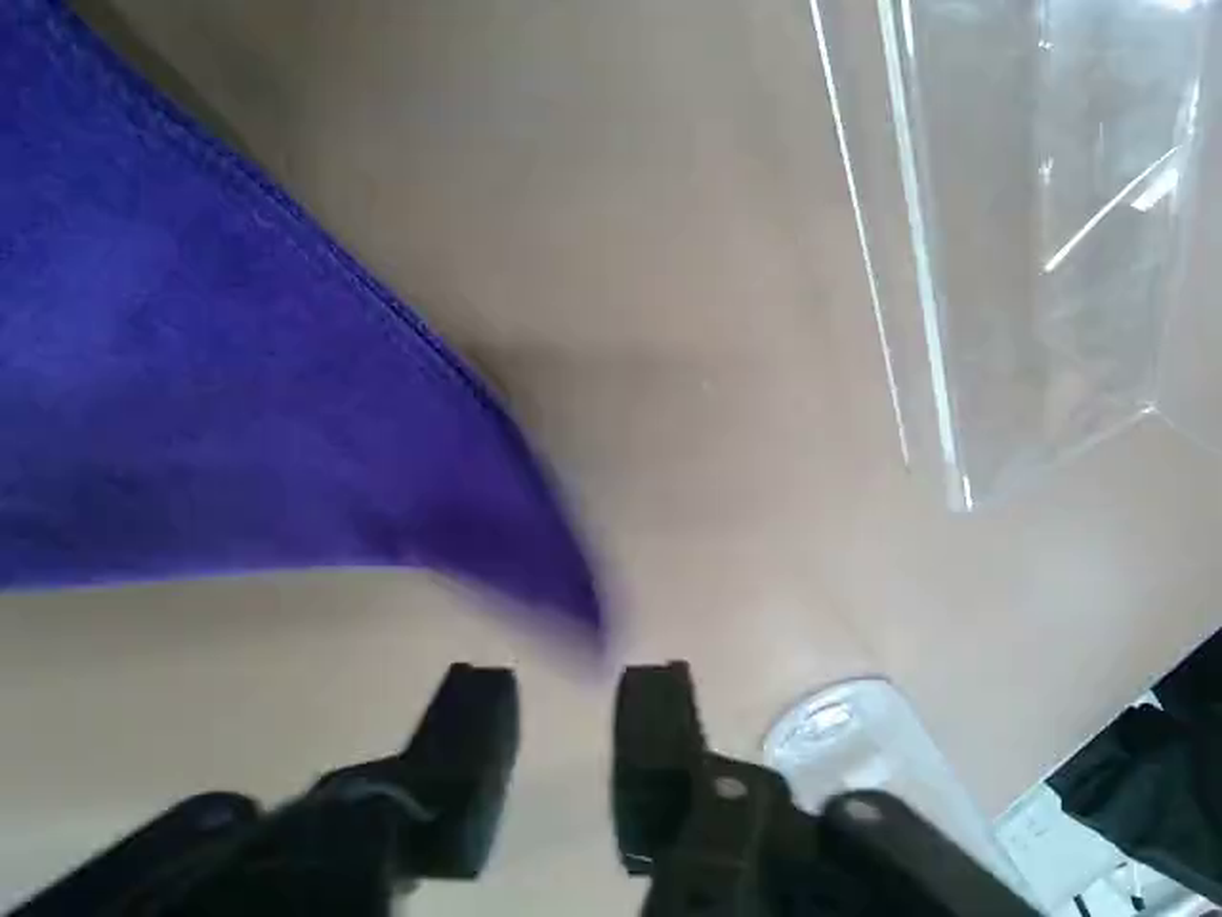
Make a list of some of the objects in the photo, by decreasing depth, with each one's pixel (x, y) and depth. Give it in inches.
clear plastic box: [1033, 184]; 9.0 in
purple cloth: [195, 379]; 7.1 in

